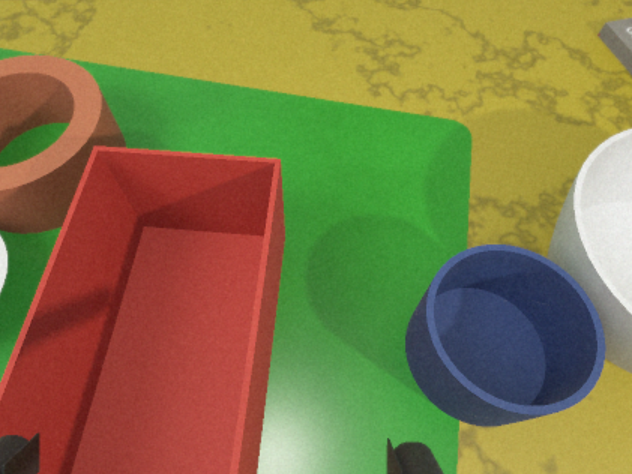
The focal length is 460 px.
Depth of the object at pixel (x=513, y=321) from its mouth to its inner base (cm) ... 4.8 cm
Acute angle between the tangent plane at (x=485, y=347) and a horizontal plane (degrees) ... 0 degrees
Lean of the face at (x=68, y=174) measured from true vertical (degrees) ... 0 degrees
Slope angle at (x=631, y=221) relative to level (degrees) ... 0 degrees
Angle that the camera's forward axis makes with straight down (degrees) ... 28 degrees
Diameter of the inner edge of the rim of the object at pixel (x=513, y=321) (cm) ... 7.0 cm
